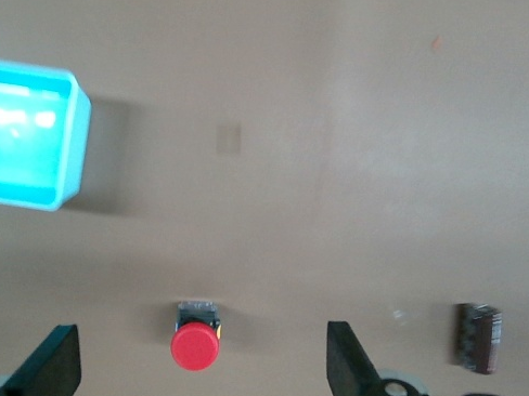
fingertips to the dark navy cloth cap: No dark navy cloth cap in this image.
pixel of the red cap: (193, 345)
